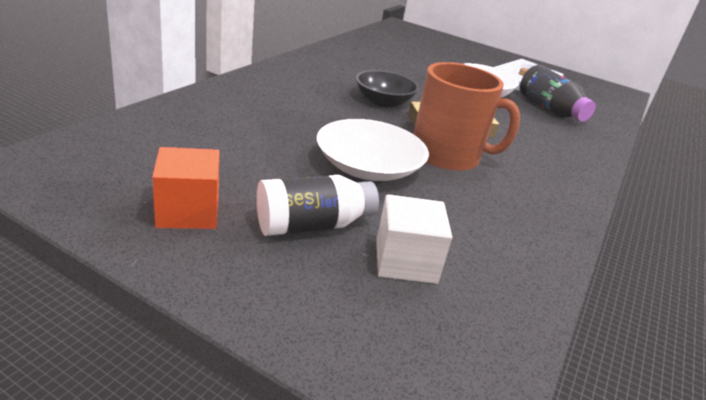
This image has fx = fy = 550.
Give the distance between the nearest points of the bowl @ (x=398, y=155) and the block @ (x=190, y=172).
10.9 centimeters

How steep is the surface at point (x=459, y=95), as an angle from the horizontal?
90°

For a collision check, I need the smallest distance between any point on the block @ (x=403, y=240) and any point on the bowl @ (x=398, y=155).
7.2 centimeters

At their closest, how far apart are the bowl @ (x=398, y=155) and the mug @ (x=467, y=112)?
0.9 centimeters

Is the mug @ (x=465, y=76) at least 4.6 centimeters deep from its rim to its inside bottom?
yes

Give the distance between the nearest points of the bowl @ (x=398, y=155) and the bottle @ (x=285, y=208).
2.8 centimeters

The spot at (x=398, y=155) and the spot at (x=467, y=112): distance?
8.6 centimeters

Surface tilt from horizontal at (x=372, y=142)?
36°

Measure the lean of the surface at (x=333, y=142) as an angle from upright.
48°

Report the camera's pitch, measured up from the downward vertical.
58°

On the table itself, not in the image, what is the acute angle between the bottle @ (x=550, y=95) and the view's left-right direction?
64°

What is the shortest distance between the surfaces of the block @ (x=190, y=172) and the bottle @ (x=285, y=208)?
3.2 centimeters

